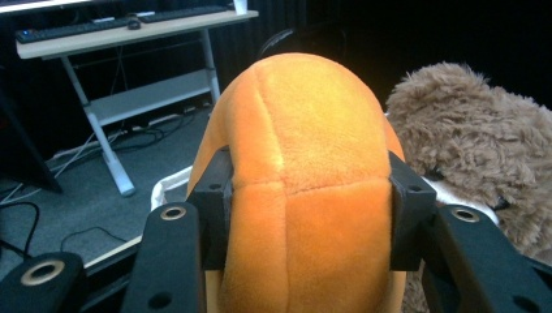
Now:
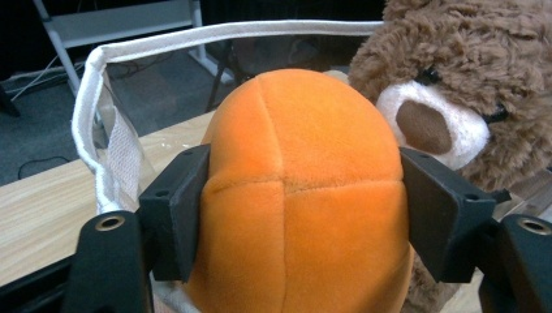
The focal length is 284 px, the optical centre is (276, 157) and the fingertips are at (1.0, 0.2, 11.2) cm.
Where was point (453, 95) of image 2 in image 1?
[459, 191]
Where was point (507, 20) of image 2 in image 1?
[491, 126]
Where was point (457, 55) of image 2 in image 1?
[455, 158]
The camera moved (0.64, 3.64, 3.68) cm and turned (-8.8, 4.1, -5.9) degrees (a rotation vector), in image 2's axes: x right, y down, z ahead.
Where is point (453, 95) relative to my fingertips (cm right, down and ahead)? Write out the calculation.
In image 1: (459, 191)
Lens distortion: small
Corrected for the turn = (459, 191) rotated by (8.8, -4.1, 5.9) degrees = (428, 163)
Parallax in y = 163 - 95 = 68 px
Pixels from centre = 163 - 157 = 6 px
Depth = (focal length * move down - pixels from centre * move ahead) / parallax = (284 * 3.64 - 6 * 3.68) / 68 = (1033.76 - 22.08) / 68 = 1011.68 / 68 = 14.9 cm
Right of the camera = (x - centre x) * depth / focal length = (453 - 276) * 14.9 / 284 = 9.3 cm
Down from the camera = (y - centre y) * depth / focal length = (95 - 157) * 14.9 / 284 = -3.3 cm
From the fingertips = (right, down, depth) - fingertips = (9.3, -3.3, 14.9) - (1.0, 0.2, 11.2) = (8.3, -3.5, 3.7) cm
Is that point where the fingertips would close? no
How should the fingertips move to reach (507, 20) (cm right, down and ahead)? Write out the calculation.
In image 1: (491, 126)
Lens distortion: small
Corrected for the turn = (491, 126) rotated by (8.8, -4.1, 5.9) degrees = (469, 105)
Parallax in y = 105 - 20 = 85 px
Pixels from centre = 105 - 157 = -52 px
Depth = (focal length * move down - pixels from centre * move ahead) / parallax = (284 * 3.64 - (-52) * 3.68) / 85 = (1033.76 - (-191.36)) / 85 = 1225.12 / 85 = 14.4 cm
Right of the camera = (x - centre x) * depth / focal length = (507 - 276) * 14.4 / 284 = 11.7 cm
Down from the camera = (y - centre y) * depth / focal length = (20 - 157) * 14.4 / 284 = -6.9 cm
From the fingertips = (right, down, depth) - fingertips = (11.7, -6.9, 14.4) - (1.0, 0.2, 11.2) = (10.7, -7.1, 3.2) cm
Is that point where the fingertips would close? no
